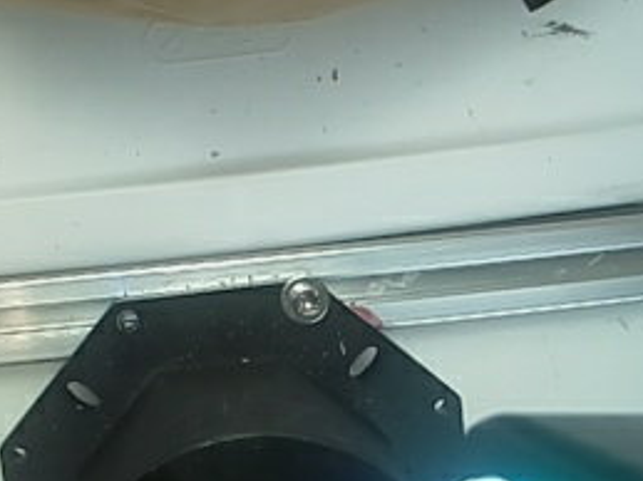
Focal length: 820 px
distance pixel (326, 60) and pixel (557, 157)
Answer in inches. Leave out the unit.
3.4

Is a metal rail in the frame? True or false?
True

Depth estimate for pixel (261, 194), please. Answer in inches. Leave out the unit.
11.4

